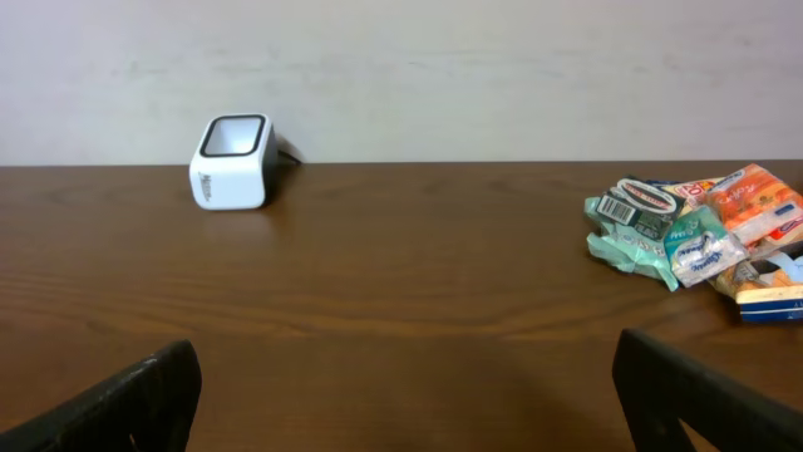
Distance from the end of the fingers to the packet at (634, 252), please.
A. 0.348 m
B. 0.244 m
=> A
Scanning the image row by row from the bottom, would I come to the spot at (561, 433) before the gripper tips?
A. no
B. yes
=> B
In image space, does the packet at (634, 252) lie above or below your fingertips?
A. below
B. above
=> B
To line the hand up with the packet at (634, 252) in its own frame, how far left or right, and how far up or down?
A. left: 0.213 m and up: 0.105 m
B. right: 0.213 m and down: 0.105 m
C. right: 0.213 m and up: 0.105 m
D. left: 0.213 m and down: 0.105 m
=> B
